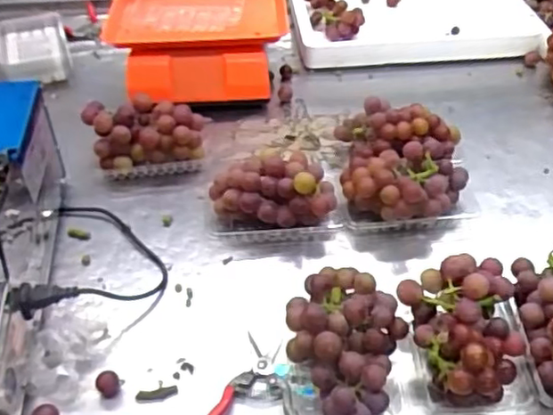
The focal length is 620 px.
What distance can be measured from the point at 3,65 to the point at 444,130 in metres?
0.754

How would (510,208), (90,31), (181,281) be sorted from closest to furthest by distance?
(181,281)
(510,208)
(90,31)

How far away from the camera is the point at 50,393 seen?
0.657m

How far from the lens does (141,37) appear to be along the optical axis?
1.019m

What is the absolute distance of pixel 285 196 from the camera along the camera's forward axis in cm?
77.4

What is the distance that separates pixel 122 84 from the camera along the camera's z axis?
1.103m

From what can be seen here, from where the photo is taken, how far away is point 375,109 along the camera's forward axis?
86.2 cm

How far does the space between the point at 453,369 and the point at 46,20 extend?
1014mm

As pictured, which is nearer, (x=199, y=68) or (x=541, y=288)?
(x=541, y=288)

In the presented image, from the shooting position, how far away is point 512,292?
67.4cm

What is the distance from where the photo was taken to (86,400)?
2.130 ft

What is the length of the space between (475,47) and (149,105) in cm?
60.3

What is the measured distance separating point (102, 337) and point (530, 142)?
691 mm

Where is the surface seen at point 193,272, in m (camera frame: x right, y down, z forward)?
(-0.103, 0.080, 0.779)

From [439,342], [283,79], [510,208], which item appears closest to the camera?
[439,342]

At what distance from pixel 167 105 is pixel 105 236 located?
21.1 centimetres

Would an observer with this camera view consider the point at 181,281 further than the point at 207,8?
No

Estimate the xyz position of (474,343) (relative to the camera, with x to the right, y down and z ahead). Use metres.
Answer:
(0.189, 0.130, 0.589)

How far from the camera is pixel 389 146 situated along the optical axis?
85.8cm

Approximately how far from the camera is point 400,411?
2.023ft

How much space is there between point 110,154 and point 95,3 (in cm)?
57.4

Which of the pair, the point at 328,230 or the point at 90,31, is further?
the point at 90,31

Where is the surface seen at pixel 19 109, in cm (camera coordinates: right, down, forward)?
(-30.4, -11.5, 74.3)
